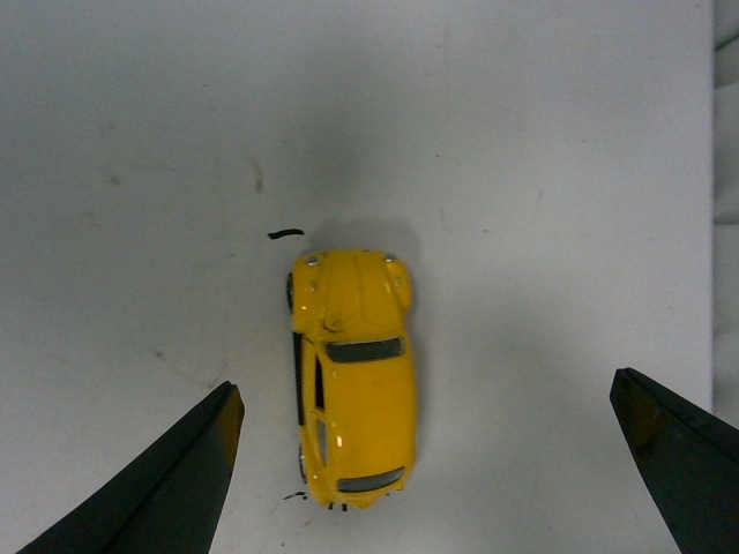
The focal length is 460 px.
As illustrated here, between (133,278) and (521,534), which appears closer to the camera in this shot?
(133,278)

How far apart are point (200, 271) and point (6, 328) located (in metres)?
0.07

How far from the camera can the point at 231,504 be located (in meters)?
0.18

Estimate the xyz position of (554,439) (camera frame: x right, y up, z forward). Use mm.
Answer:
(96, -81, 237)

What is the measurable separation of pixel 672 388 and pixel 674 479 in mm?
213

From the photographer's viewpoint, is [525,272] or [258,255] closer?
[258,255]

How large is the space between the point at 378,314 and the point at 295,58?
4.46 inches

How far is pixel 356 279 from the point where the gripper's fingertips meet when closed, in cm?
7.4

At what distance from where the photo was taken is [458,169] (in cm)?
21.6

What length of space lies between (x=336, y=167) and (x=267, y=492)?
13.9cm

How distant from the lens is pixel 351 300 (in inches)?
6.58

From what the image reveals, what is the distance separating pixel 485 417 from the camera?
0.22m

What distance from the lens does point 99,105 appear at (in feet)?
0.56

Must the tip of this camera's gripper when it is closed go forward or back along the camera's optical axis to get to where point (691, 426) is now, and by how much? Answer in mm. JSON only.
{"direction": "back", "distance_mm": 22}

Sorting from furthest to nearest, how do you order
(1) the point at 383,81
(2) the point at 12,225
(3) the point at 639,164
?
(3) the point at 639,164 → (1) the point at 383,81 → (2) the point at 12,225

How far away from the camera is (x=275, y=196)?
0.19 meters

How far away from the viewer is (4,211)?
0.16m

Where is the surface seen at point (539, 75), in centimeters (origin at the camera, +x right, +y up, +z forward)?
(8.6, 10.5, 23.1)

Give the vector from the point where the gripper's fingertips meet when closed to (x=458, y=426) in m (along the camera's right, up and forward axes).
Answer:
(0.035, -0.046, 0.119)

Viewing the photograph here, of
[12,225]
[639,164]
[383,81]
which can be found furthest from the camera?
[639,164]

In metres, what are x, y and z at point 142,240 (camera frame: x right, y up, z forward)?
(-0.086, 0.016, 0.174)

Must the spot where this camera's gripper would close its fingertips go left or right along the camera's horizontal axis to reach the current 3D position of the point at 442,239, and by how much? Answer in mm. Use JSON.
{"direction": "right", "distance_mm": 26}

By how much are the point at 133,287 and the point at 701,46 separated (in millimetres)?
322

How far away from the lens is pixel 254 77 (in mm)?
186

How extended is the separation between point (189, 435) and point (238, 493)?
12.3 cm

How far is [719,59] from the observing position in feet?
0.85

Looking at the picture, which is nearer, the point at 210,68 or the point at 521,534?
the point at 210,68
